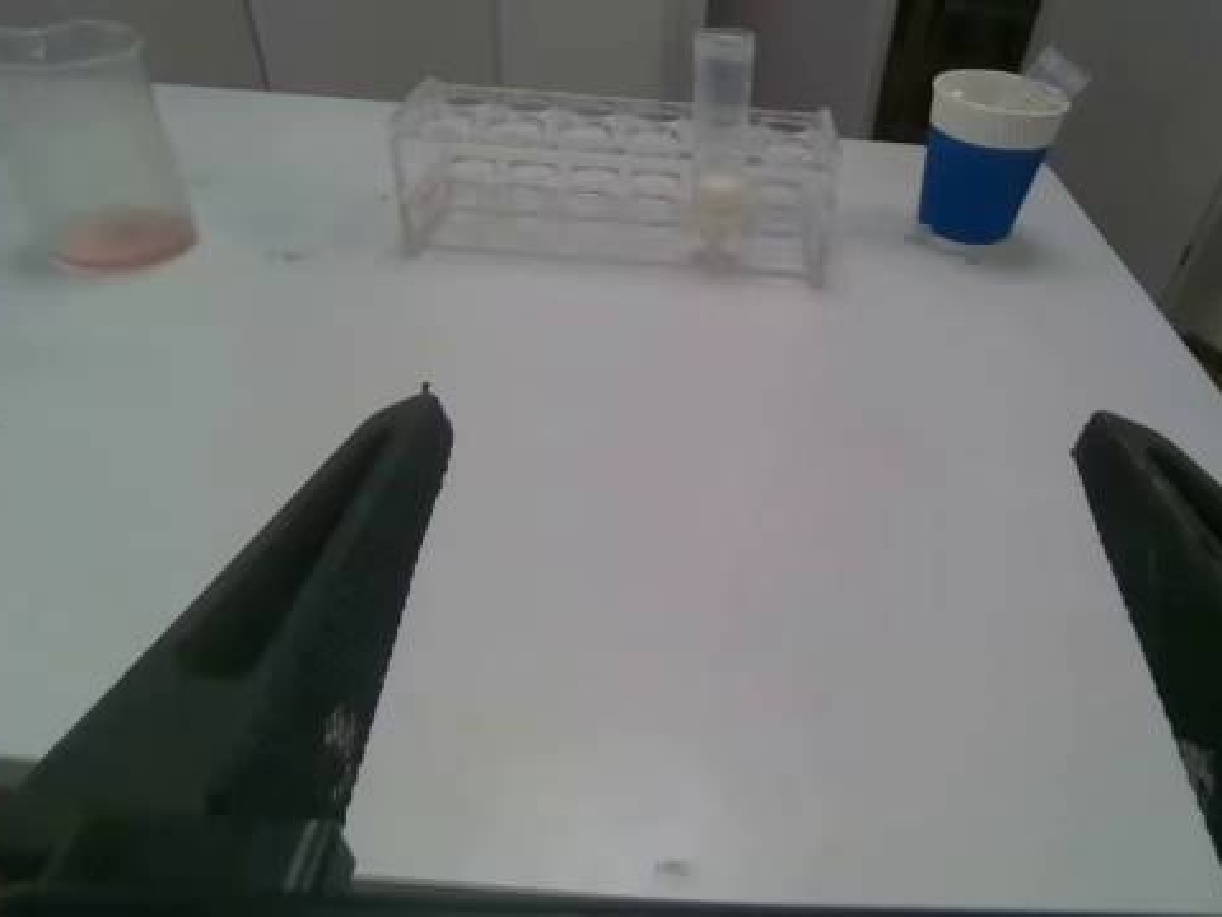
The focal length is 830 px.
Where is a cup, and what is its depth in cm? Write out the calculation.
Location: (996, 110)
Edge pixels: (980, 242), (1004, 73)
Size in pixels = sqrt((1004 - 980)^2 + (242 - 73)^2) = 171 px
Real size ≈ 9.9 cm
Distance from the camera = focal length * real size / size in pixels = 830 * 9.9 / 171 = 48.1 cm
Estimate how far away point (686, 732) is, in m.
0.254
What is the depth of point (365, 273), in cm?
44.8
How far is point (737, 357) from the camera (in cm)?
41.0
